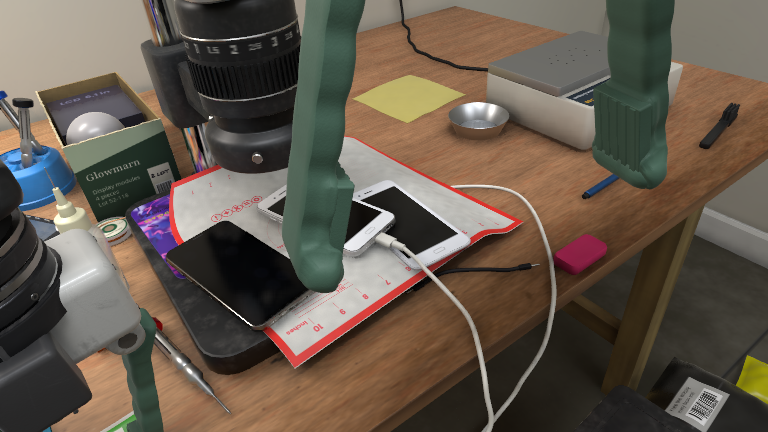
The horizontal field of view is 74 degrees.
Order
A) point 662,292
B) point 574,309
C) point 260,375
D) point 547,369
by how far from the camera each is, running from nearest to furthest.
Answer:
point 260,375, point 662,292, point 574,309, point 547,369

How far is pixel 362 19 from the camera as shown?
3.611 feet

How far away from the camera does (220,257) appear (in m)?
0.46

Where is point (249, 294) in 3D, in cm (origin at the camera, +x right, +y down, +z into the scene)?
(-11.0, 6.4, 41.9)

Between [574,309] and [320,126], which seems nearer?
[320,126]

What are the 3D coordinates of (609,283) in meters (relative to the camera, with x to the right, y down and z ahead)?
(0.654, 0.196, 1.488)

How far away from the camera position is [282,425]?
1.170ft

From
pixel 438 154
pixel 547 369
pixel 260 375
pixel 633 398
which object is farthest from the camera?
pixel 547 369

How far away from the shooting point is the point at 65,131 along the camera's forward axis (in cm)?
57.9

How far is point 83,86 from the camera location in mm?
672

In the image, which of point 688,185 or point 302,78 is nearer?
point 302,78

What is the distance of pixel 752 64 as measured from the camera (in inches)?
52.62

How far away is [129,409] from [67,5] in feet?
2.25

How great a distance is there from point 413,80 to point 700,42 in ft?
3.38

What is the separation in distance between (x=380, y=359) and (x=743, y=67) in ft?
4.73

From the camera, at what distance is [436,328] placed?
0.42m

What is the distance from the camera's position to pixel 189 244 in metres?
0.48

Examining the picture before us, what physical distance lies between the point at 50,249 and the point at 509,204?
16.89 inches

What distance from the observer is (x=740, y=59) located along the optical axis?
53.32 inches

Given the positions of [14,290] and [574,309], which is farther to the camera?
[574,309]

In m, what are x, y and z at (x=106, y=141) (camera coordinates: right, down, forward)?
(-0.287, -0.077, 0.532)

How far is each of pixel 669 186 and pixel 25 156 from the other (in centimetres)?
72.4

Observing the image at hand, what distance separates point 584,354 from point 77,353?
4.173 feet
